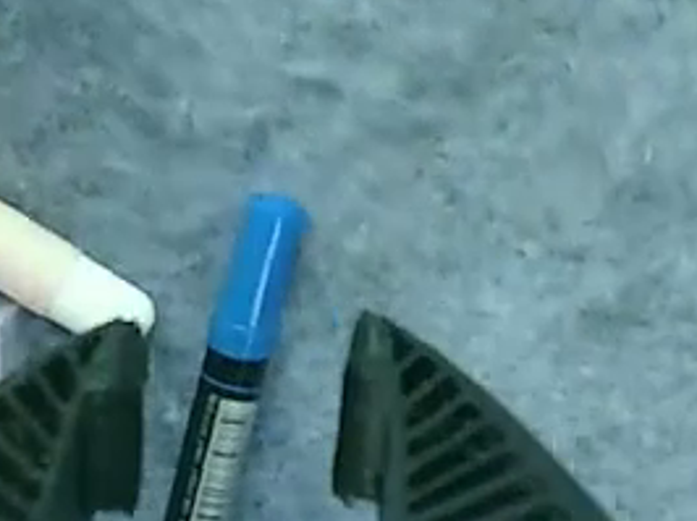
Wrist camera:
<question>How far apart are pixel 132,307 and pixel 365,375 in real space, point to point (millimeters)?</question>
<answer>About 70 millimeters</answer>
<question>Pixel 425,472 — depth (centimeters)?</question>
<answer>About 11 centimeters</answer>
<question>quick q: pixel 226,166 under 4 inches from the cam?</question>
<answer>No</answer>
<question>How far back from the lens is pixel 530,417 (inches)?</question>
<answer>About 8 inches</answer>
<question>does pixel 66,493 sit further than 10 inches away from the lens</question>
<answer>No</answer>
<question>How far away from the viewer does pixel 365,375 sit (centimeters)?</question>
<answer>About 12 centimeters</answer>
